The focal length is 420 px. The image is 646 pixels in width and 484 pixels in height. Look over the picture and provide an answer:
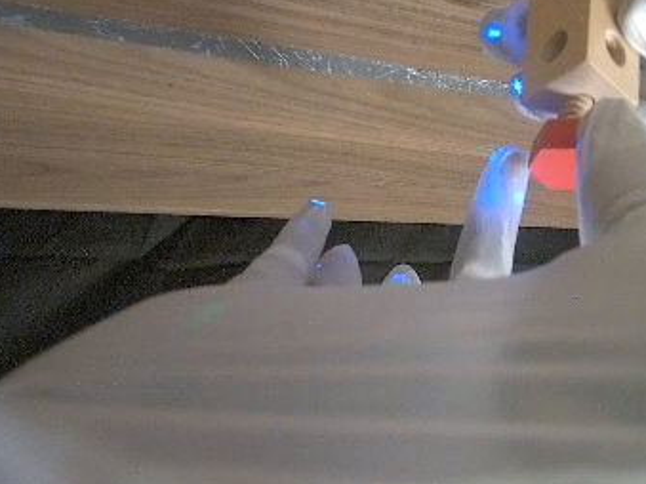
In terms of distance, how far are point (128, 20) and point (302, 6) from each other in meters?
0.108

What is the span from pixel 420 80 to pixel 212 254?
31.2 centimetres

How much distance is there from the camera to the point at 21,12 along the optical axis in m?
0.306

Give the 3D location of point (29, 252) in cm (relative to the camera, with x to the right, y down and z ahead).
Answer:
(-28.4, 1.1, 51.1)

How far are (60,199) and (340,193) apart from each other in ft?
0.904

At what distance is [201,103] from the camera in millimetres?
373

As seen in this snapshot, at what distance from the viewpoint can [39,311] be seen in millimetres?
497

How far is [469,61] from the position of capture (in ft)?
1.065

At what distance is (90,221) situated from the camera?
527mm

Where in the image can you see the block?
(582, 8)

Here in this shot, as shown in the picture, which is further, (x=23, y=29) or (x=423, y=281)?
(x=423, y=281)

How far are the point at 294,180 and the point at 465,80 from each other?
211 mm

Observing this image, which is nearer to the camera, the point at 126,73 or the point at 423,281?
the point at 126,73

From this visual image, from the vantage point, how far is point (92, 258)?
20.45 inches

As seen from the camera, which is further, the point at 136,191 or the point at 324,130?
the point at 136,191

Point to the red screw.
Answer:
[559,155]

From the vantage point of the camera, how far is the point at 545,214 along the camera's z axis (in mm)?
582

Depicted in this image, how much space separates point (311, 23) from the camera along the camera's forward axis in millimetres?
300

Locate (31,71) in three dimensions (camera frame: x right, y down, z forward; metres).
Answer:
(-0.190, -0.107, 0.347)
